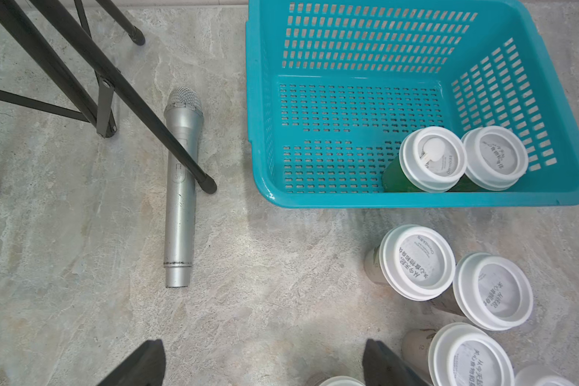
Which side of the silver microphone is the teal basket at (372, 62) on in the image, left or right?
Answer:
Right
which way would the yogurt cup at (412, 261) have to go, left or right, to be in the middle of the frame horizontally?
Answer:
Left
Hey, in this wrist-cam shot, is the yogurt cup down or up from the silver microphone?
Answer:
Down
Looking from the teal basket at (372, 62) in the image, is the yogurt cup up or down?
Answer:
Down
